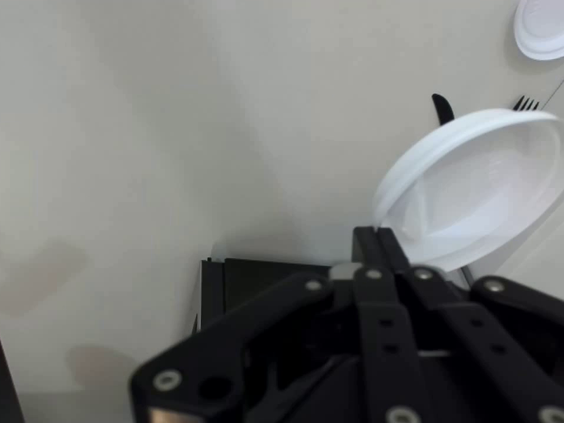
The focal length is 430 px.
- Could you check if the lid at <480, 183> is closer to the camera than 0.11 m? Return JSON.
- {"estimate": false}
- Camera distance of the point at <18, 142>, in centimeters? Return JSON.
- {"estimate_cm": 42.7}
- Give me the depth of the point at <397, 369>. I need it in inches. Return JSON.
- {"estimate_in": 3.2}
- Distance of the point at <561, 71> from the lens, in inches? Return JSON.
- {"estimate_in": 17.1}
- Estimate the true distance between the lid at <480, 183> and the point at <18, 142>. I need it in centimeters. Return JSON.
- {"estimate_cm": 42.1}
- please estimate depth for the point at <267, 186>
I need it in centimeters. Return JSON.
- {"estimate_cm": 50.2}
